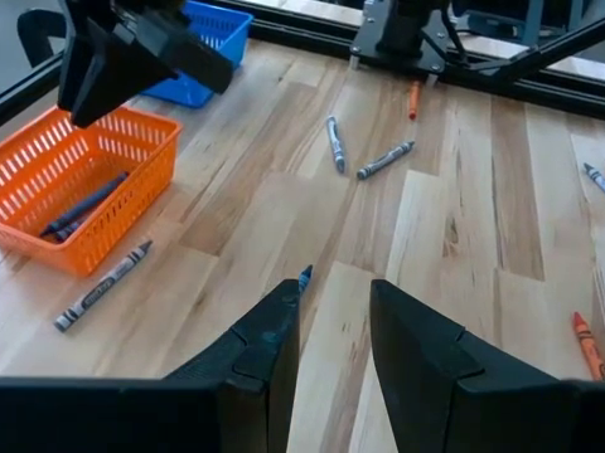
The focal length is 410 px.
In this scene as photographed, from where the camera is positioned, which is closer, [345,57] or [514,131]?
[514,131]

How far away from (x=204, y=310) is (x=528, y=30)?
189.9cm

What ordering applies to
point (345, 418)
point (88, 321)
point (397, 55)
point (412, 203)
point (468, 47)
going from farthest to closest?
point (468, 47) → point (397, 55) → point (412, 203) → point (88, 321) → point (345, 418)

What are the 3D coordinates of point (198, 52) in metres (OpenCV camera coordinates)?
(-0.058, -0.098, 0.228)

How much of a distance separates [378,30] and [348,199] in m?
0.328

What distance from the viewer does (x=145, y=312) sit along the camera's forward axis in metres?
0.293

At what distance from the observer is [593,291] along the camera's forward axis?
0.342 meters

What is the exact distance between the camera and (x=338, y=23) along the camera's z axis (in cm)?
61.1

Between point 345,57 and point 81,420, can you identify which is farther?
point 345,57

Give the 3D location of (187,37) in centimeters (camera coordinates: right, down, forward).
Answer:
(-6.2, -10.2, 22.0)

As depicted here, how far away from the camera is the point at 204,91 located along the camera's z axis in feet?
1.496

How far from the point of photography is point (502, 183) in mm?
427

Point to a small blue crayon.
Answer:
(305, 273)

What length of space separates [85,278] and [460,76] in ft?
1.661

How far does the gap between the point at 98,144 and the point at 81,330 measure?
0.192m

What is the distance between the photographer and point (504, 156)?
45.8cm

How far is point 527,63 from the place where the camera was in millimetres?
509

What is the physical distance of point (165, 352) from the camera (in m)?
0.275
